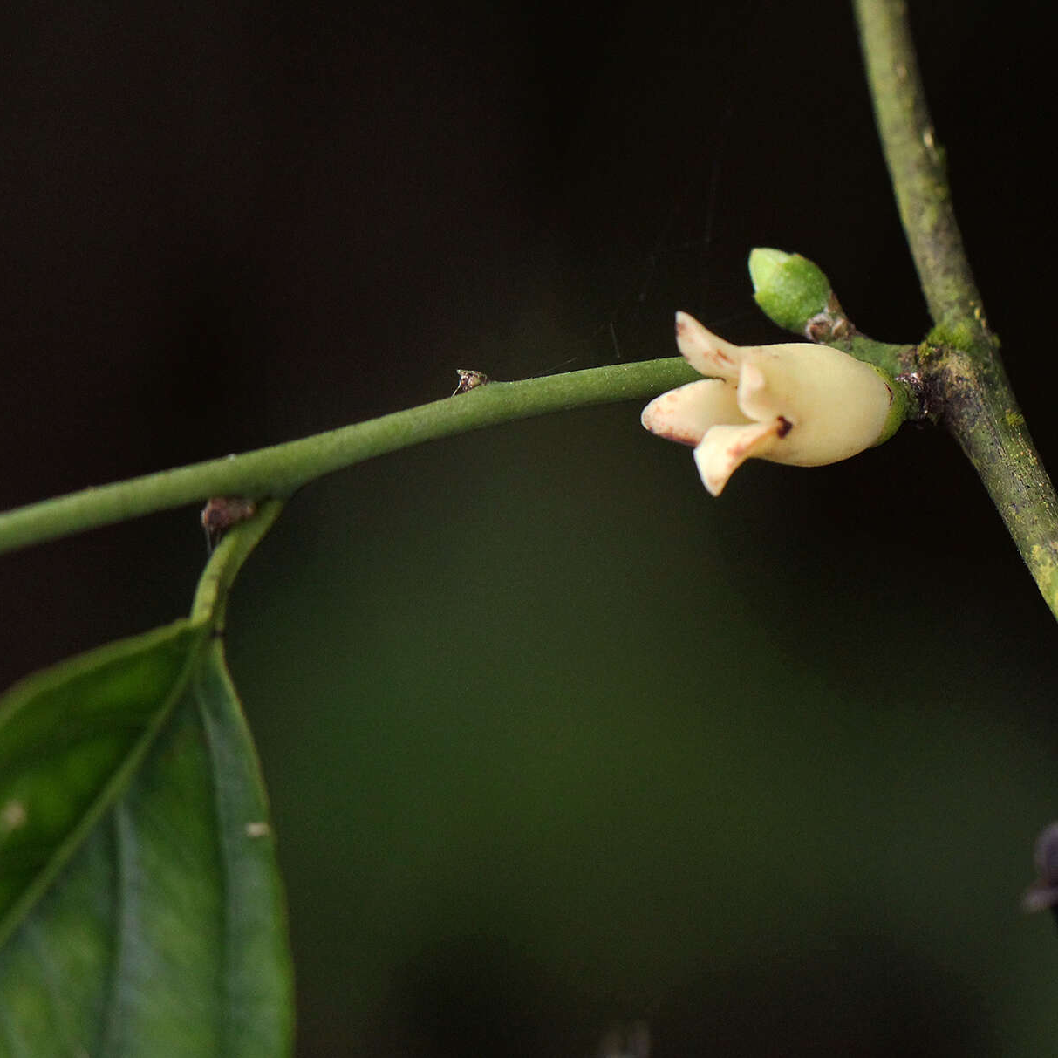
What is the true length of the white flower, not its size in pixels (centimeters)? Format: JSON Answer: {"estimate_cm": 1.4}
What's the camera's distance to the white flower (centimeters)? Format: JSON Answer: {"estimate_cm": 9.7}
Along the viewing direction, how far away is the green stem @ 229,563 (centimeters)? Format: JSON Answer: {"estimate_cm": 9.8}
